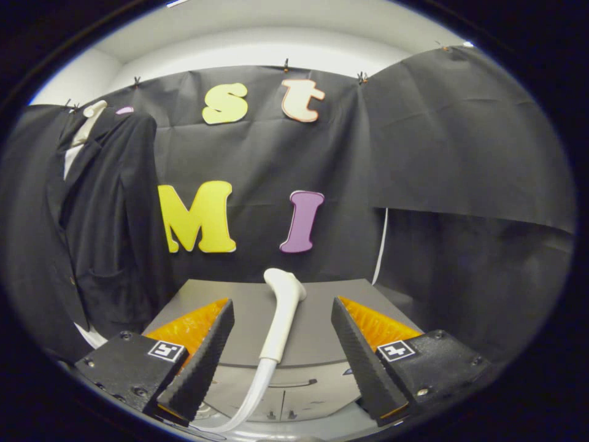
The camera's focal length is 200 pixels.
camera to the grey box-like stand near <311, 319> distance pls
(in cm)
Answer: Close to 35.7cm.
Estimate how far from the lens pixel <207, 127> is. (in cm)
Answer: Estimated at 67.0cm.
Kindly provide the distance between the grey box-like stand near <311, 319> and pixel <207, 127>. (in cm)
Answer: Just about 84.1cm.
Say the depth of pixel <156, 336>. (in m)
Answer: About 0.068m.
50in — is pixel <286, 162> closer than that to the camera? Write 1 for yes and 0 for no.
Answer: 1
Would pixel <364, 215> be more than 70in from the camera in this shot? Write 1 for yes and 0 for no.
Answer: 0
